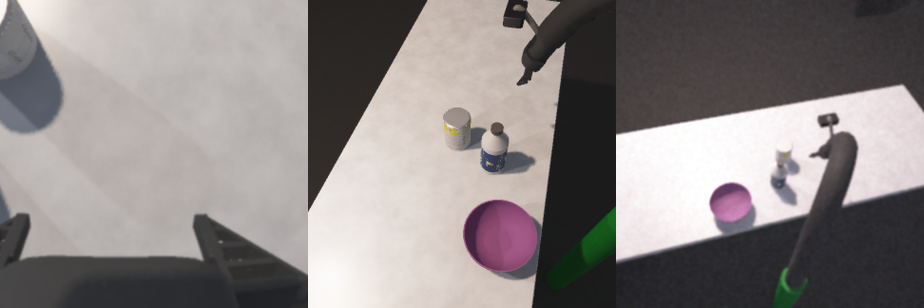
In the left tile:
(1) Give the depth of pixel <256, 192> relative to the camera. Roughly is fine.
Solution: ~367mm
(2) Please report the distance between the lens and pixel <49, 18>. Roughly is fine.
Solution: ~327mm
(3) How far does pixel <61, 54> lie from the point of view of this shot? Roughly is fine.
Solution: ~330mm
